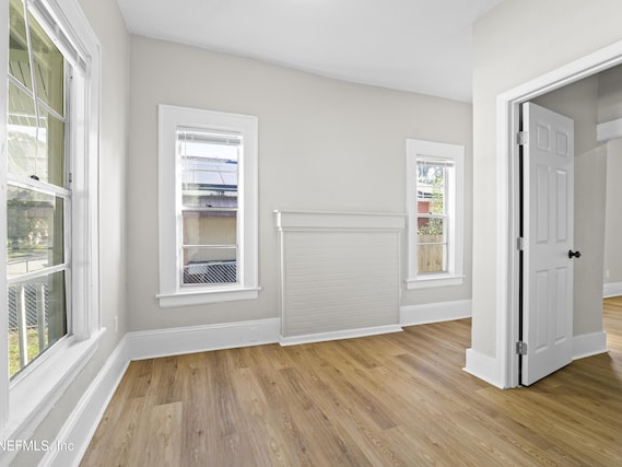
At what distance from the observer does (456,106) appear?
415cm

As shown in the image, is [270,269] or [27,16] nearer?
[27,16]

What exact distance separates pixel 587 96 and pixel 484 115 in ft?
3.77

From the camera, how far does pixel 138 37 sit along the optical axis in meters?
2.74

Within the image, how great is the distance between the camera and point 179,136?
9.61 feet

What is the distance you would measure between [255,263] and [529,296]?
2289 mm

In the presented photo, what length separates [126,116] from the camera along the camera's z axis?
263 centimetres

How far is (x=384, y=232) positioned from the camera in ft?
11.8

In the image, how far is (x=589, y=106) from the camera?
9.38 ft

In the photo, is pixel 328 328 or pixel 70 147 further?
pixel 328 328

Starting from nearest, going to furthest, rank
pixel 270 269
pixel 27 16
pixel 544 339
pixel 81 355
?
pixel 27 16 → pixel 81 355 → pixel 544 339 → pixel 270 269

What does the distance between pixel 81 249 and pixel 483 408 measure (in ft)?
8.53

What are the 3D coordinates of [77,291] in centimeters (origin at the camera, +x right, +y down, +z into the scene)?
(-128, 32, 169)

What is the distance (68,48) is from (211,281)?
208cm

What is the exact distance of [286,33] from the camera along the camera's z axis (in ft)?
8.98

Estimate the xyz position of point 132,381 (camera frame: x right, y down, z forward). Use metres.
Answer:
(-1.33, 1.10, 2.32)

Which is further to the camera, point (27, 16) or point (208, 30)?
point (208, 30)

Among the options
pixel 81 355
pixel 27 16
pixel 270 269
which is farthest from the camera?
pixel 270 269

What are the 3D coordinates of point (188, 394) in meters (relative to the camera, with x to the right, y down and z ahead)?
(-0.85, 1.11, 2.16)

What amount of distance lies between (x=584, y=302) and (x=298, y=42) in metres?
3.47

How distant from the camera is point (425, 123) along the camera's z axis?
3972 mm

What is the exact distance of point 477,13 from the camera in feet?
8.25

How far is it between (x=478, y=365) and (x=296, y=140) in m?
2.62
